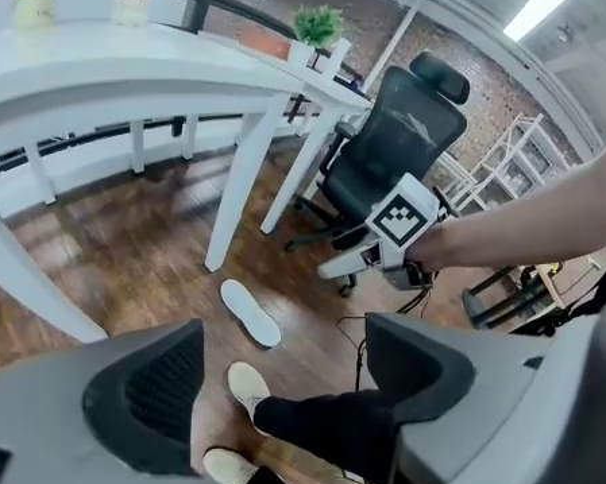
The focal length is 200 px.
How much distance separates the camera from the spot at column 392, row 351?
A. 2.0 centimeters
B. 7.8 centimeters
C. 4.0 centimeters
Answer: B.
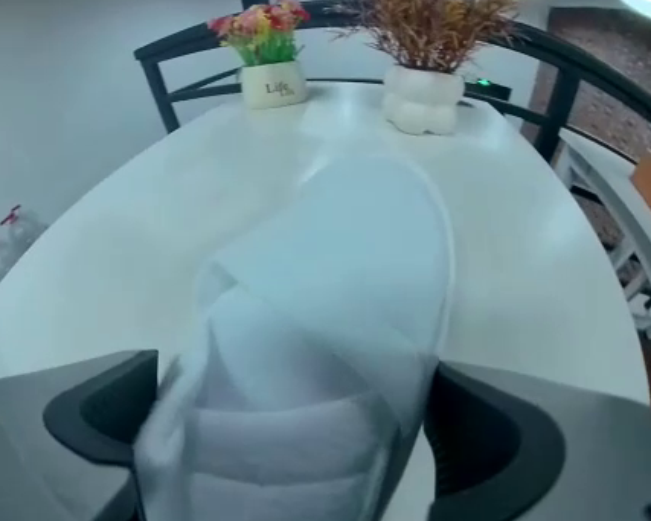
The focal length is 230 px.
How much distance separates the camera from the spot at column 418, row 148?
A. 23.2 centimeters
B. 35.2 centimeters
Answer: A.
